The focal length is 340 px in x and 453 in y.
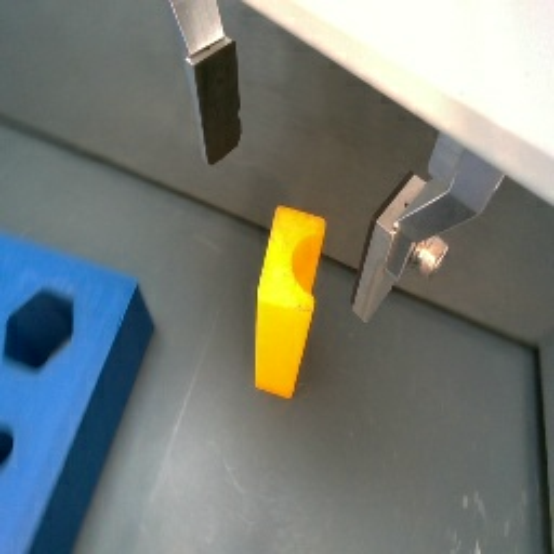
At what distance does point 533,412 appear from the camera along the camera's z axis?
0.835 ft

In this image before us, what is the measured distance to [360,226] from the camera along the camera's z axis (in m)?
0.282

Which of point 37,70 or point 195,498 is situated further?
point 37,70

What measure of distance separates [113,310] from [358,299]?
0.157 meters

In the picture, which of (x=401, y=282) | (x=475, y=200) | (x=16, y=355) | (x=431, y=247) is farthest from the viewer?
(x=401, y=282)

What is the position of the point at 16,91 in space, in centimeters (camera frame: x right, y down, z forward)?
(-25.7, -14.0, 33.8)

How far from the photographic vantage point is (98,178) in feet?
1.074

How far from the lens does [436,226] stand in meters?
0.102

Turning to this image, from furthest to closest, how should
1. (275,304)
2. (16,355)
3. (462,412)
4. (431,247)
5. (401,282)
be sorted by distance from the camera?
(401,282) > (462,412) > (16,355) > (275,304) > (431,247)

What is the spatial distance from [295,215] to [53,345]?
0.646 ft

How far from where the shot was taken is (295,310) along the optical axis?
167mm

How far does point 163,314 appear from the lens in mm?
271

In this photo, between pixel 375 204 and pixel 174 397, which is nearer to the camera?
pixel 174 397

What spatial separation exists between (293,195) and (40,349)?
21.2 cm

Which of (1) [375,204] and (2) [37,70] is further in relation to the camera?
(2) [37,70]

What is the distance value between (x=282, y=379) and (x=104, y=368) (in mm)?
112

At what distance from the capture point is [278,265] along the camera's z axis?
0.176 meters

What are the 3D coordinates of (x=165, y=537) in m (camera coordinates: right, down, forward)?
(-0.066, 0.122, 0.209)

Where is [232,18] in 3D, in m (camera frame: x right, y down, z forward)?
(-0.031, -0.161, 0.278)

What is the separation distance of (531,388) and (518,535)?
85 millimetres

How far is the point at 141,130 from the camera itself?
12.37 inches

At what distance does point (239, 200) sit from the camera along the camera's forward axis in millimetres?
304

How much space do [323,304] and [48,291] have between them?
0.201 m
